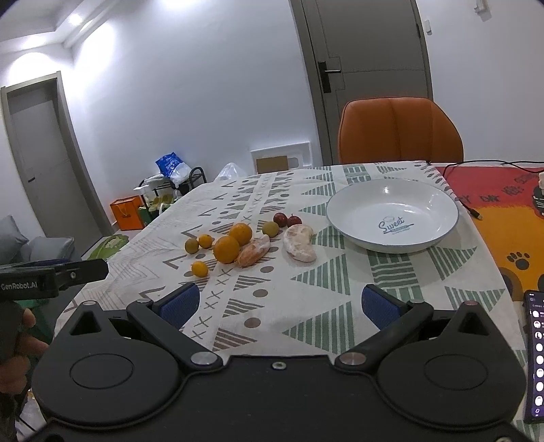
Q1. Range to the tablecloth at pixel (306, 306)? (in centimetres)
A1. 27.6 centimetres

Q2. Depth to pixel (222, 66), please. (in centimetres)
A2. 161.6 centimetres

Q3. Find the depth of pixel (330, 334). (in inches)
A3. 9.3 inches

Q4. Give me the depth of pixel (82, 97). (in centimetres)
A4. 189.2 centimetres

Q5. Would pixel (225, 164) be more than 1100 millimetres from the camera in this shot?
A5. yes

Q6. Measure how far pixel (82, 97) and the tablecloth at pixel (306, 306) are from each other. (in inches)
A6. 122.3 inches

